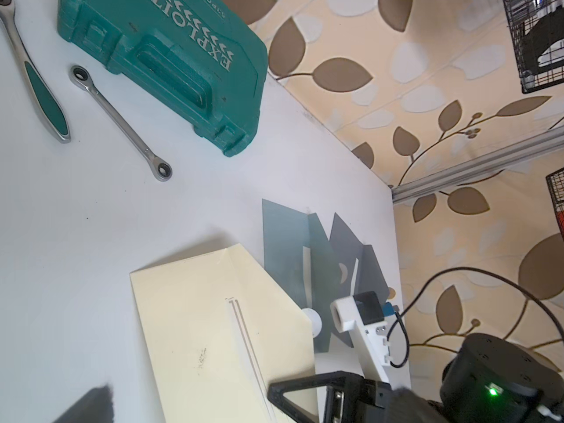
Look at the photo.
### Which way is the cream envelope at [227, 332] from the fingertips, left or right, and how far?
2.5 cm left

### Robot, how far forward along the gripper's axis is the cream envelope at [227, 332] from your fingertips?
approximately 17.7 cm

